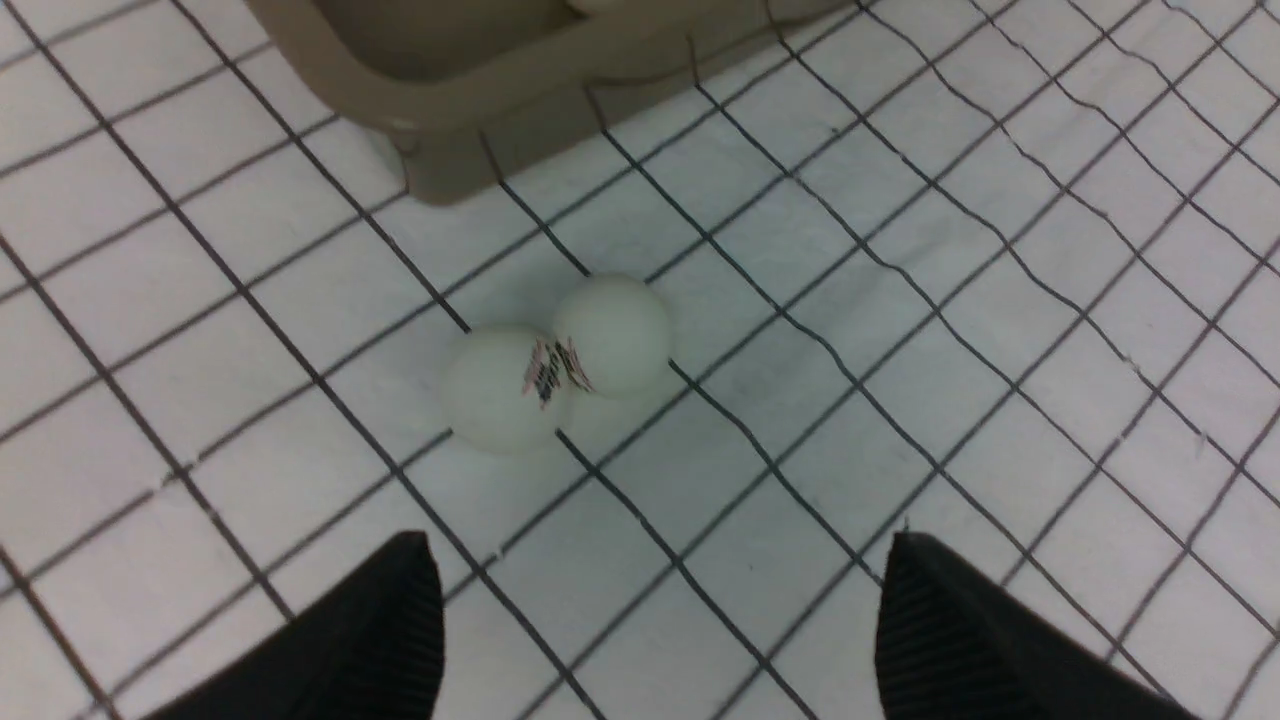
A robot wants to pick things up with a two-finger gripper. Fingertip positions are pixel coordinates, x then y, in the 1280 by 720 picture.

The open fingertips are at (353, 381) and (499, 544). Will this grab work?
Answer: No

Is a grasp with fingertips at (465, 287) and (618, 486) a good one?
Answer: Yes

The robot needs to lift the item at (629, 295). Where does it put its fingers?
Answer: [[512, 314], [602, 444]]

